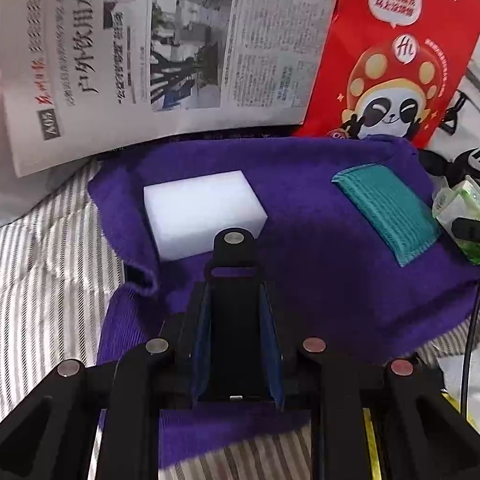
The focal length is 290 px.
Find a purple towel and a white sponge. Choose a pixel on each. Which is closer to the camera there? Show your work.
Purple towel: pixel (331, 268), depth ≈ 22.7 cm
White sponge: pixel (186, 213), depth ≈ 20.1 cm
Compare the depths: 20.1 < 22.7
Closer to the camera: white sponge
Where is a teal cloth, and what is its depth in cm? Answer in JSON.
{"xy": [402, 219], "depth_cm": 25.6}
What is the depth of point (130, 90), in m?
0.200
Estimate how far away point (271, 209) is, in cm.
25.7
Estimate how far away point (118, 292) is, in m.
0.151
